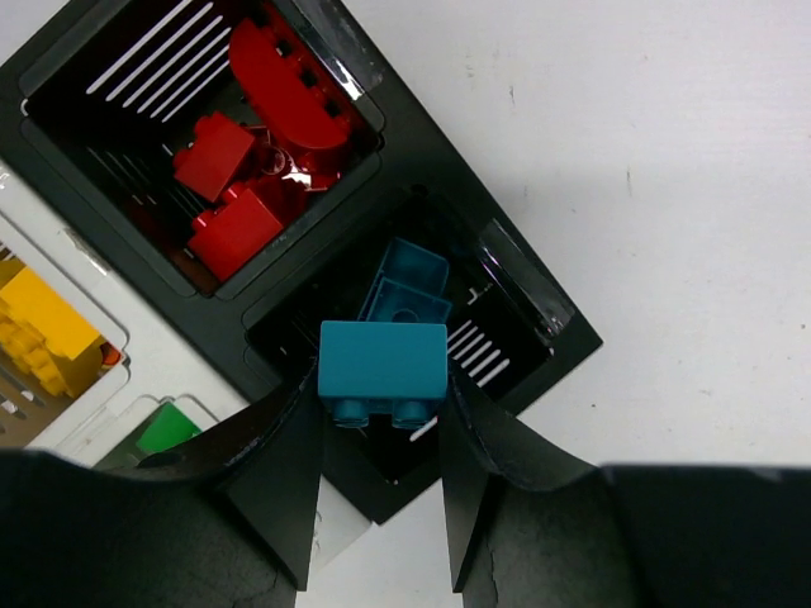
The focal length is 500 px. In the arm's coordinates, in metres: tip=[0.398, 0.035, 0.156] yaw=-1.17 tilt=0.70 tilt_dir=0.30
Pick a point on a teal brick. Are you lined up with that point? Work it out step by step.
Teal brick: at (382, 371)
Where the gripper would land if it went straight down: (384, 365)
Gap right in the picture ≈ -0.001 m
Gap up in the picture ≈ 0.005 m
Picture right, in the arm's axes = (cos(yaw), sin(yaw)) = (cos(-1.17), sin(-1.17)) = (0.390, -0.921)
Picture up, in the arm's axes = (-sin(yaw), cos(yaw)) = (0.921, 0.390)
Move = gap right · picture right + gap up · picture up = -0.001 · (0.390, -0.921) + 0.005 · (0.921, 0.390) = (0.004, 0.003) m
Target = tip + move = (0.398, 0.035) + (0.004, 0.003) = (0.402, 0.038) m
Length of the move = √(0.004² + 0.003²) = 0.005 m
Lined up (within 0.02 m)? 0.005 < 0.02, so yes
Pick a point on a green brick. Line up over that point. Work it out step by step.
Green brick: at (165, 428)
Where the gripper would land if it went straight down: (384, 365)
Gap right in the picture ≈ -0.074 m
Gap up in the picture ≈ -0.028 m
Picture right, in the arm's axes = (cos(yaw), sin(yaw)) = (cos(-1.17), sin(-1.17)) = (0.390, -0.921)
Picture up, in the arm's axes = (-sin(yaw), cos(yaw)) = (0.921, 0.390)
Move = gap right · picture right + gap up · picture up = -0.074 · (0.390, -0.921) + (-0.028) · (0.921, 0.390) = (-0.055, 0.057) m
Target = tip + move = (0.398, 0.035) + (-0.055, 0.057) = (0.343, 0.092) m
Length of the move = √((-0.055)² + 0.057²) = 0.079 m
Already lined up (within 0.02 m)? 0.079 ≥ 0.02, so no
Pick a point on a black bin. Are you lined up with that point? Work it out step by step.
Black bin: at (532, 332)
Where the gripper would land if it went straight down: (384, 365)
Gap right in the picture ≈ 0.054 m
Gap up in the picture ≈ 0.003 m
Picture right, in the arm's axes = (cos(yaw), sin(yaw)) = (cos(-1.17), sin(-1.17)) = (0.390, -0.921)
Picture up, in the arm's axes = (-sin(yaw), cos(yaw)) = (0.921, 0.390)
Move = gap right · picture right + gap up · picture up = 0.054 · (0.390, -0.921) + 0.003 · (0.921, 0.390) = (0.024, -0.049) m
Target = tip + move = (0.398, 0.035) + (0.024, -0.049) = (0.422, -0.014) m
Length of the move = √(0.024² + (-0.049)²) = 0.055 m
Lined up (within 0.02 m)? 0.055 ≥ 0.02, so no
